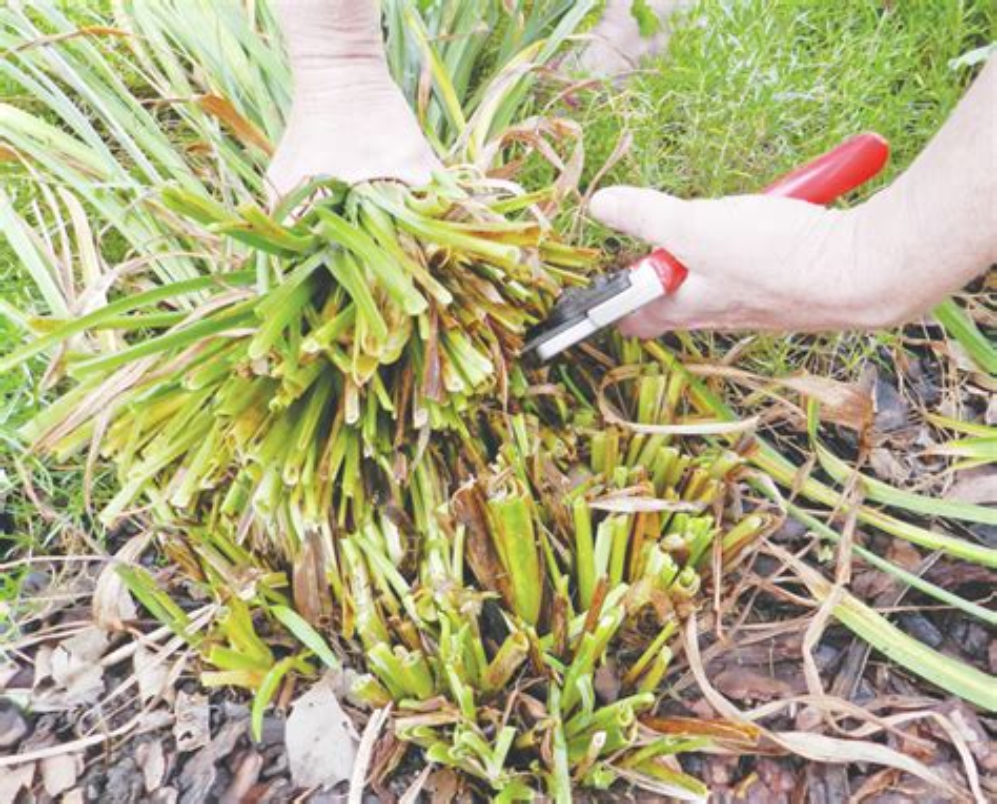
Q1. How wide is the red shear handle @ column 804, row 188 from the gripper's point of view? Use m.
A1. around 0.018 m

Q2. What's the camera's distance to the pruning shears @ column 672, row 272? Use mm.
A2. around 703 mm

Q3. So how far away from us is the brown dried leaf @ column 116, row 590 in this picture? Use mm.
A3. around 721 mm

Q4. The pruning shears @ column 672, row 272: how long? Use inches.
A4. around 8.3 in

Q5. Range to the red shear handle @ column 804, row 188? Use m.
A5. around 0.699 m

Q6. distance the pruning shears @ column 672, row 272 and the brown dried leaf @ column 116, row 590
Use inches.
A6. around 12.9 in

